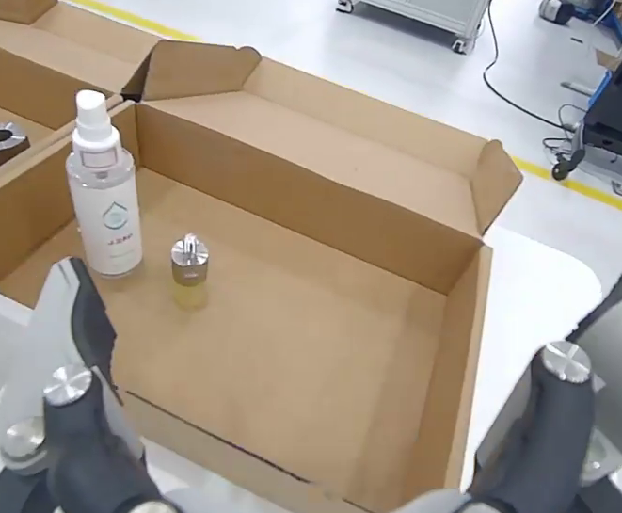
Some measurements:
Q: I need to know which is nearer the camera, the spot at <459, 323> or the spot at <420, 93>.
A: The spot at <459, 323>.
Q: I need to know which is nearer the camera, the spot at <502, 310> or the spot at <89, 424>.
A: The spot at <89, 424>.
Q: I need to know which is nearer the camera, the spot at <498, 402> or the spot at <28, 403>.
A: The spot at <28, 403>.
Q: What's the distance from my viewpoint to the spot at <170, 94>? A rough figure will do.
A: About 42 centimetres.
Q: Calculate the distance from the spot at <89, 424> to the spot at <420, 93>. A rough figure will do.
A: About 222 centimetres.
